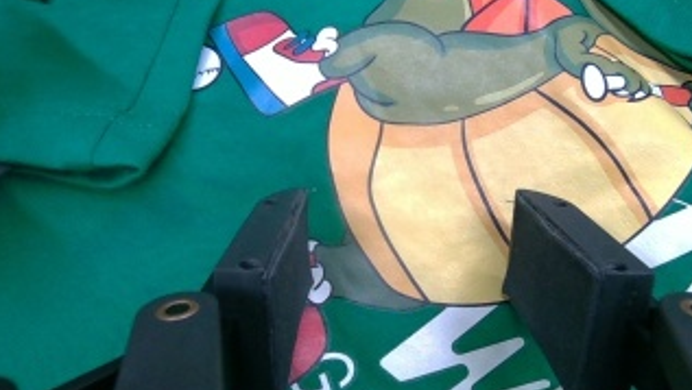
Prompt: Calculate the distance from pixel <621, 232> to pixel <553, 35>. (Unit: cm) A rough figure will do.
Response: 6

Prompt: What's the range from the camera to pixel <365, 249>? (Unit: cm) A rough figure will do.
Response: 10

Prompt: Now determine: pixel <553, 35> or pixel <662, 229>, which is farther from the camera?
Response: pixel <553, 35>

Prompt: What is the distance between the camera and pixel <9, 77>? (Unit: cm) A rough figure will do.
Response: 11

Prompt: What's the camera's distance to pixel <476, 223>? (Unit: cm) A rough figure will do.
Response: 11

